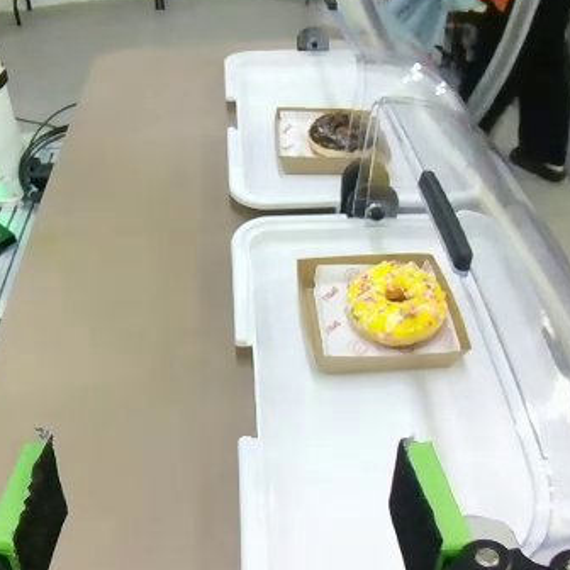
Would a ruler show the yellow donut at 397,307 as wider than 20 cm?
A) Yes
B) No
B
How far back from the lens is the yellow donut at 397,307?
A) 55 cm
B) 113 cm
A
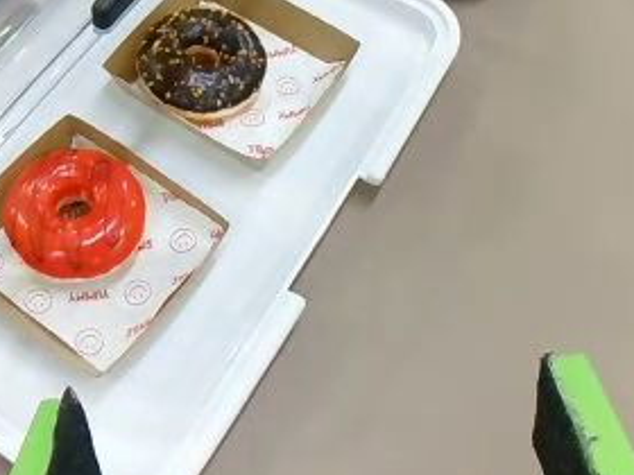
How far back from the lens is the box at 281,107?
A) 17 cm
B) 32 cm
C) 111 cm
D) 59 cm
D
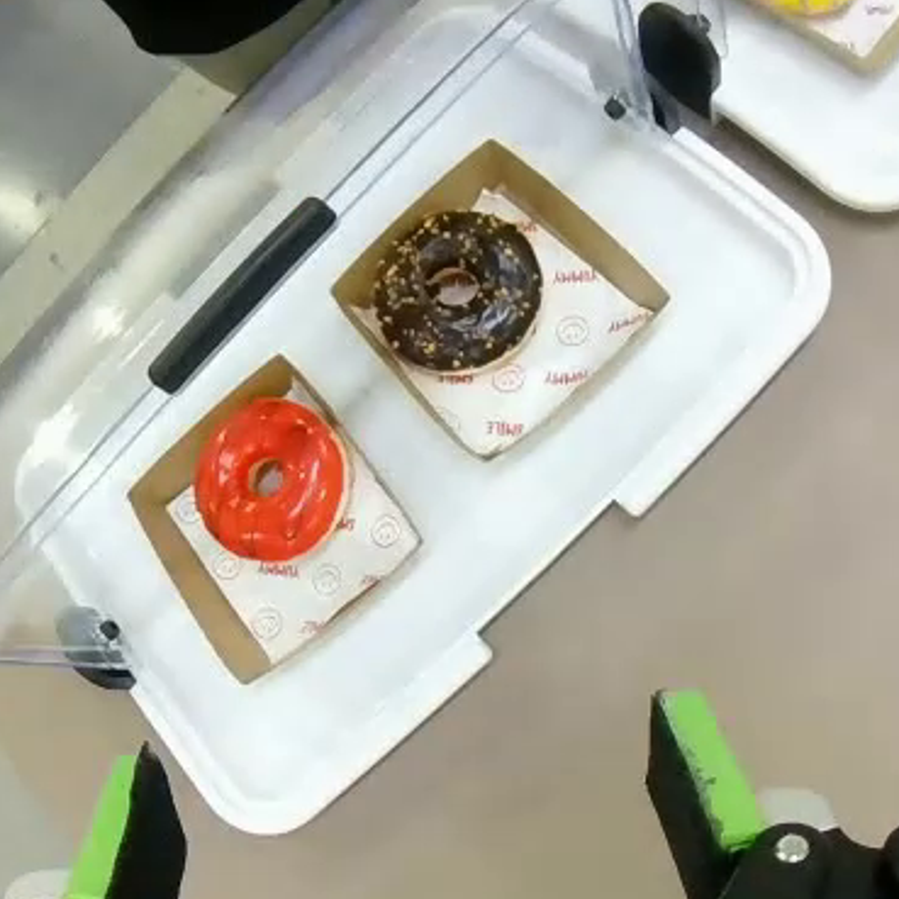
How far back from the lens is the black handle at 291,242?
A) 264 cm
B) 64 cm
C) 32 cm
D) 130 cm
C
